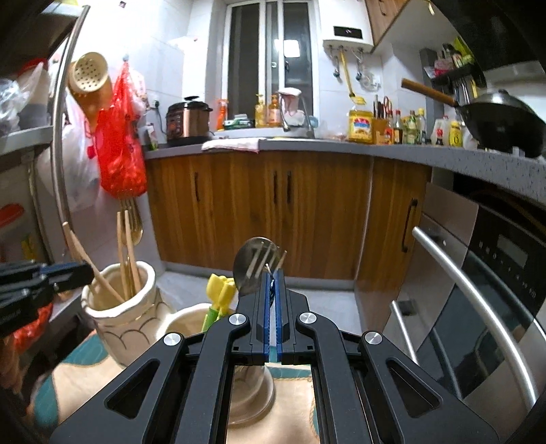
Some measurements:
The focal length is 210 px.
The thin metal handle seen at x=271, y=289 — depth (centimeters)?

Around 11.2 centimeters

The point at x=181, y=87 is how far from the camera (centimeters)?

Around 122.0 centimeters

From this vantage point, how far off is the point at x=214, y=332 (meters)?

Around 0.069 meters

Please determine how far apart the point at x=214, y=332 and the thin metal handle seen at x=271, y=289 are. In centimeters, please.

Around 4.8 centimeters

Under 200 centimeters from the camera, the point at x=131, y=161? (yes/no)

Yes

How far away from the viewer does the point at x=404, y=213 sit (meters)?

Around 0.521 meters

